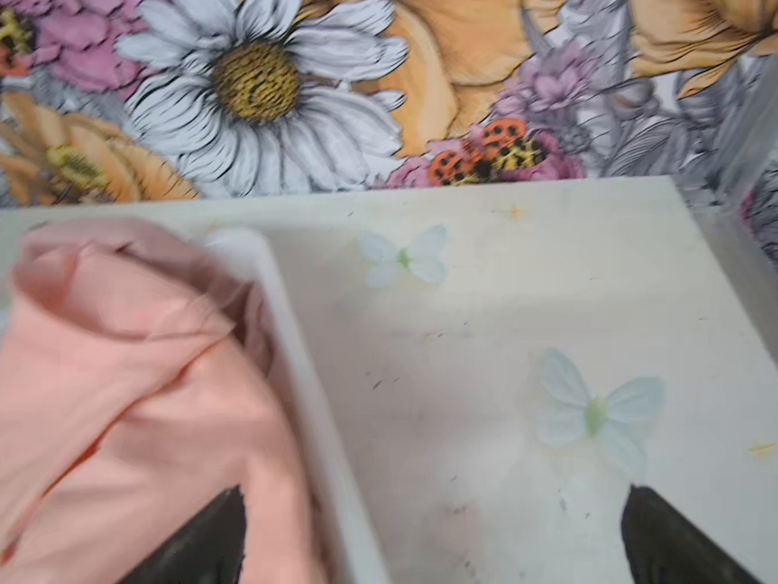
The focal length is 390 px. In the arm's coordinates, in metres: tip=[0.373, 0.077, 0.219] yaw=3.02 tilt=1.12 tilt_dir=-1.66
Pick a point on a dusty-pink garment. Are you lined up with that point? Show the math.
Dusty-pink garment: at (122, 413)
Going straight down, the gripper lands at: (454, 568)
Gap right in the image ~ -0.167 m
Gap up in the image ~ 0.056 m
Image right, in the arm's axes = (cos(yaw), sin(yaw)) = (cos(3.02), sin(3.02)) = (-0.993, 0.121)
Image up, in the arm's axes = (-sin(yaw), cos(yaw)) = (-0.121, -0.993)
Move = gap right * image right + gap up * image up = -0.167 * (-0.993, 0.121) + 0.056 * (-0.121, -0.993) = (0.159, -0.076) m
Goal = tip + move = (0.373, 0.077) + (0.159, -0.076) = (0.532, 0.001) m
Distance to move = sqrt(0.159**2 + (-0.076)**2) = 0.176 m
Lined up (within 0.02 m)? 0.176 >= 0.02, so no
